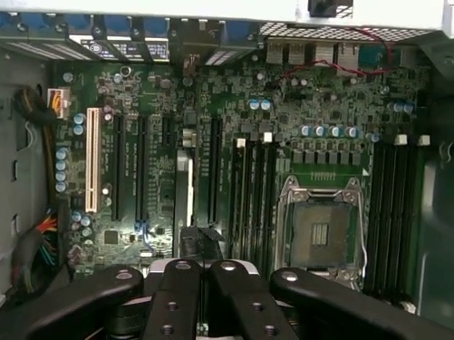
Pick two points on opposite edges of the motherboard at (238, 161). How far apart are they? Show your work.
True size ≈ 27.4 cm
Endpoints: (56, 157), (375, 164)
Size in the image = sqrt((375 - 56)^2 + (164 - 157)^2) = 319 px
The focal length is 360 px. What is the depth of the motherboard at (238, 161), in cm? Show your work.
Depth = focal length * true size / size in the image = 360 * 27.4 / 319 = 30.9 cm
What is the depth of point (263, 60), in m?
0.298
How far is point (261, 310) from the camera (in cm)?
8.3
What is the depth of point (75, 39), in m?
0.199
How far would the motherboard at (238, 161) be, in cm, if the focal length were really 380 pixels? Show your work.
Depth = focal length * true size / size in the image = 380 * 27.4 / 319 = 32.6 cm
